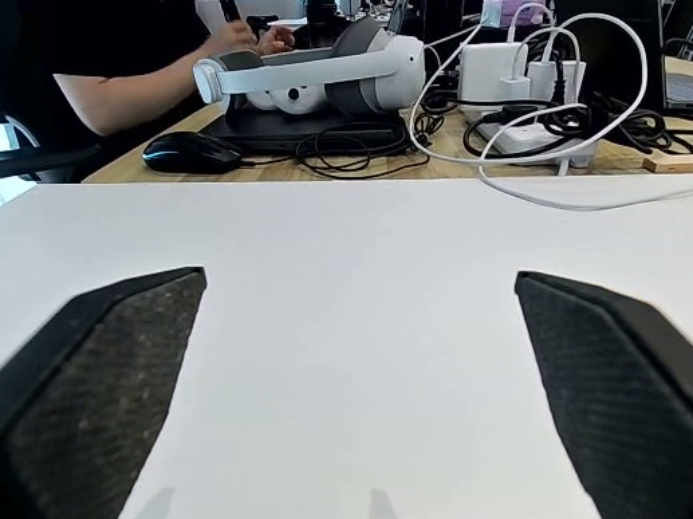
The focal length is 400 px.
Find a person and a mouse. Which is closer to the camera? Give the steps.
Person: at (82, 30), depth: about 74.2 cm
Mouse: at (193, 150), depth: about 46.7 cm
Depths: 46.7 < 74.2
Closer to the camera: mouse
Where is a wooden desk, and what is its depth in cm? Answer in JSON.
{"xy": [443, 165], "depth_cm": 46.3}
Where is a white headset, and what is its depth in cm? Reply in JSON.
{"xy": [317, 75], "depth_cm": 50.5}
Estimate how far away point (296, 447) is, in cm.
17.1
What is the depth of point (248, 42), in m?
0.841
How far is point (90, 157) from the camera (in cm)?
75.9
